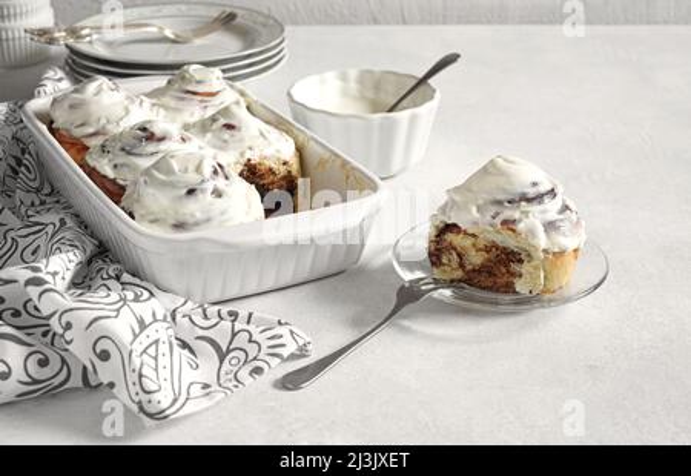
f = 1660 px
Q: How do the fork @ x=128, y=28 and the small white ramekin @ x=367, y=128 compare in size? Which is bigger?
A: fork
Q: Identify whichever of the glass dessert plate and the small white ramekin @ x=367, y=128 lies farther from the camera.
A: small white ramekin
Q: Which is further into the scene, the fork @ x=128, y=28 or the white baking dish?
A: fork
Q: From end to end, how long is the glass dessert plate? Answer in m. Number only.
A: 0.14
